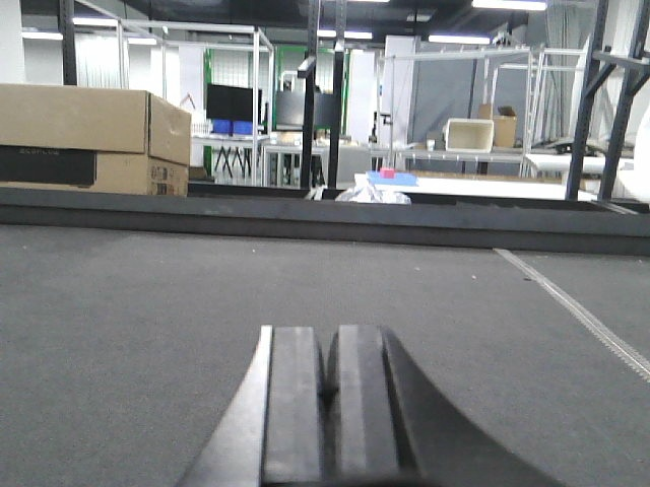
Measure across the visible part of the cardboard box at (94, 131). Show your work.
Physical span ~ 20.5 cm
Edges: (91, 191), (97, 89)
Span in pixels = sqrt((97 - 91)**2 + (191 - 89)**2) = 102 px
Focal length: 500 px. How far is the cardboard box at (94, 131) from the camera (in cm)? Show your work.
Distance = focal length * physical span / span in pixels = 500 * 20.5 / 102 = 100.5 cm
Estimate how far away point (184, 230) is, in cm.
102.8
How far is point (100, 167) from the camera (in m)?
1.03
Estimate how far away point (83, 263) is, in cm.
80.9
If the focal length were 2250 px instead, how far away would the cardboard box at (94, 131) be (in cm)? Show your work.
Distance = focal length * physical span / span in pixels = 2250 * 20.5 / 102 = 452.2 cm
